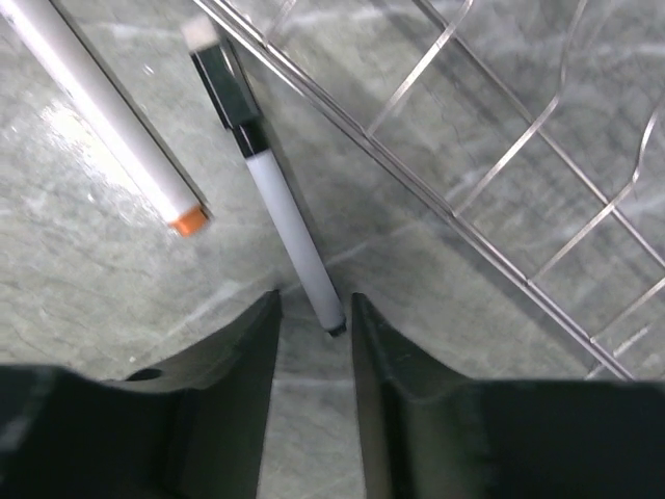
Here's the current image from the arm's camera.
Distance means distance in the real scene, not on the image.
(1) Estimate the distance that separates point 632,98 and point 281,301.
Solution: They're about 143 millimeters apart.
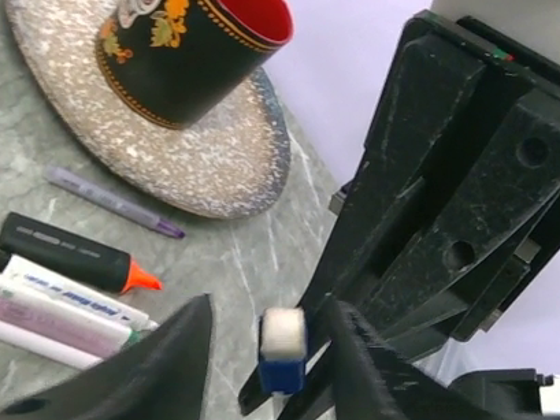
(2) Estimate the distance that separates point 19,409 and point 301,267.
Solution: They're about 425 millimeters apart.
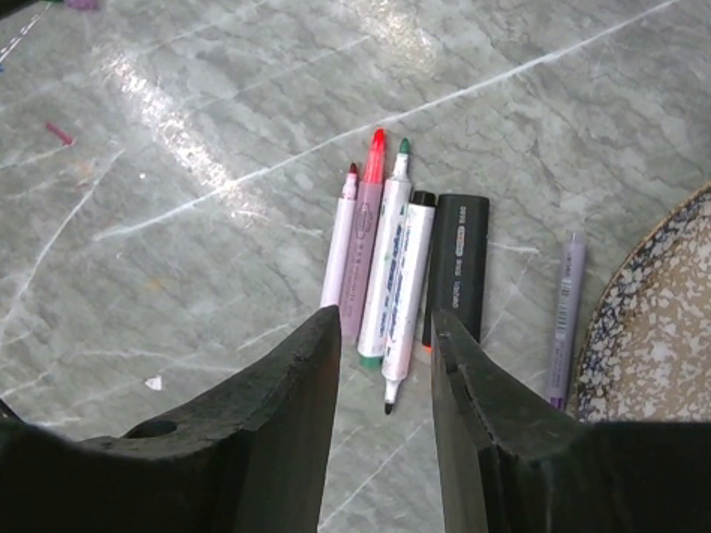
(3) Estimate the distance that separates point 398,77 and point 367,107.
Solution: They're about 21 millimeters apart.
